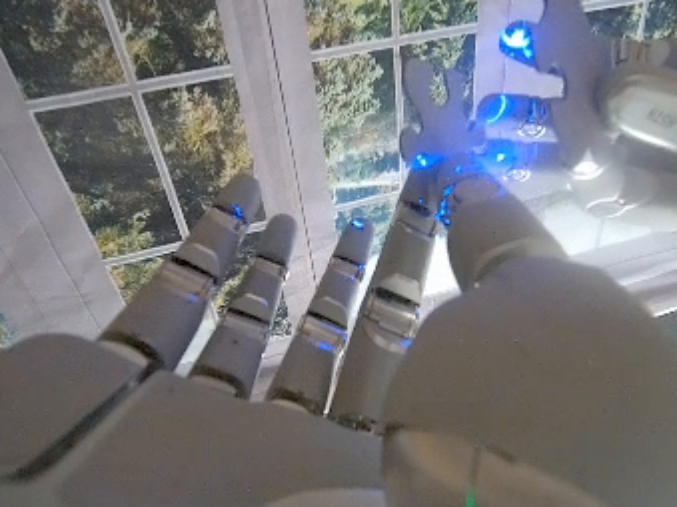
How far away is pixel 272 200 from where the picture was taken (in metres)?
0.660

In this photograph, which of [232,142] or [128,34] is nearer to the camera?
[128,34]

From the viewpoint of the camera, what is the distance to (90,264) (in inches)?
24.95

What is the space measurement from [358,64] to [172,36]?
0.740 ft

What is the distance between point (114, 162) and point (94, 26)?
139mm

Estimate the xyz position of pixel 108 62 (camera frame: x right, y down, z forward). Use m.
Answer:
(-0.258, -0.196, 0.537)

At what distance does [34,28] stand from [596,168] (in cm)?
56.9

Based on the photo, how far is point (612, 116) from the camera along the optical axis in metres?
0.136

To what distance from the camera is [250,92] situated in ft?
1.933

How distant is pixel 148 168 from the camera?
598 mm

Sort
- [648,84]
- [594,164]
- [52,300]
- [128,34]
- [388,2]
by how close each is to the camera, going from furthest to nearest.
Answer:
[52,300] → [388,2] → [128,34] → [594,164] → [648,84]

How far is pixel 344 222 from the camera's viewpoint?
70.4 cm

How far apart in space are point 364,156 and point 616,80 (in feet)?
1.776

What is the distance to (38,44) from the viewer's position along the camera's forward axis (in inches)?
20.17

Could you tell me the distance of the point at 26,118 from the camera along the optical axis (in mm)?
539

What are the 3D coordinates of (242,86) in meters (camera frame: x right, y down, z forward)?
(-0.118, -0.190, 0.584)

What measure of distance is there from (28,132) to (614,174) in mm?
605

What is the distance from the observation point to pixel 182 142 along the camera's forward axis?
1.950 ft

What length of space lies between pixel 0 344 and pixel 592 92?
2.542 feet

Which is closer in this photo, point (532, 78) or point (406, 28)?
point (406, 28)

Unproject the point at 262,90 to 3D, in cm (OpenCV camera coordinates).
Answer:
(-9.5, -18.8, 59.2)

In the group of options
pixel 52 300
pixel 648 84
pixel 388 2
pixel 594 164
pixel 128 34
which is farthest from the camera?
pixel 52 300

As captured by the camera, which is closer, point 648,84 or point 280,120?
point 648,84
